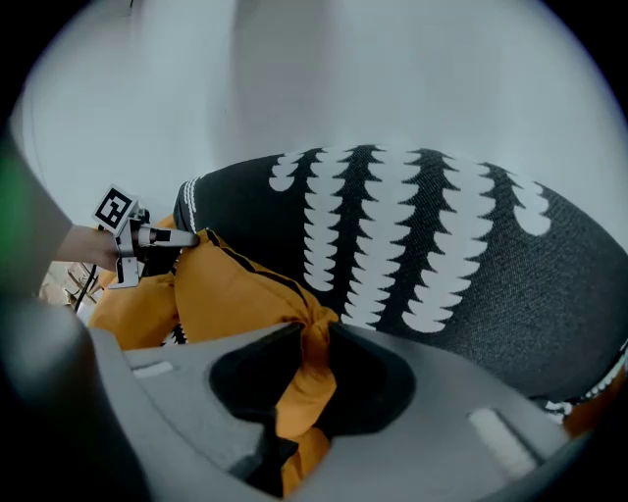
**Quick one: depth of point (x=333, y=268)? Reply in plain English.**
About 17.2 cm from the camera.

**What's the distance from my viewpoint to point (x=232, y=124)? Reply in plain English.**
That's 22.7 cm.

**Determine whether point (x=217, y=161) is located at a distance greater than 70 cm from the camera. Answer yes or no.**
No.

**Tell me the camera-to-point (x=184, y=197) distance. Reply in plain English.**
It's 47.9 cm away.

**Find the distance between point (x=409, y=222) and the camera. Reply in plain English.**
It's about 11.0 cm away.

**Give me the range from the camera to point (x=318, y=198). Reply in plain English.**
The depth is 15.3 cm.

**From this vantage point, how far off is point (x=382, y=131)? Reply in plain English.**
13.0 cm, roughly.

